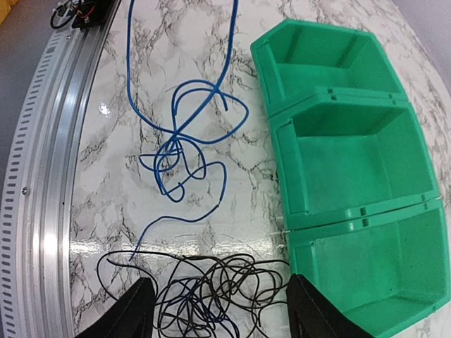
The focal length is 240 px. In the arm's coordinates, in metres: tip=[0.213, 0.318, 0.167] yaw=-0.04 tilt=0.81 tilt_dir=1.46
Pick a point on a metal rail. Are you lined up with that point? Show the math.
Metal rail: pixel (42, 183)
Spot straight below the gripper: (209, 269)
Error right in the image ≈ -0.215 m
Error up in the image ≈ 0.086 m
Image right, in the arm's axes = (cos(yaw), sin(yaw)) = (cos(-0.04), sin(-0.04)) = (0.999, -0.040)
Image up, in the arm's axes = (-sin(yaw), cos(yaw)) = (0.040, 0.999)
Move = error right × image right + error up × image up = -0.215 × (0.999, -0.040) + 0.086 × (0.040, 0.999) = (-0.211, 0.095) m
Goal = tip + move = (0.213, 0.318) + (-0.211, 0.095) = (0.002, 0.413) m
Length of the move = √((-0.211)² + 0.095²) = 0.231 m
Lined up (within 0.02 m)? 0.231 ≥ 0.02, so no
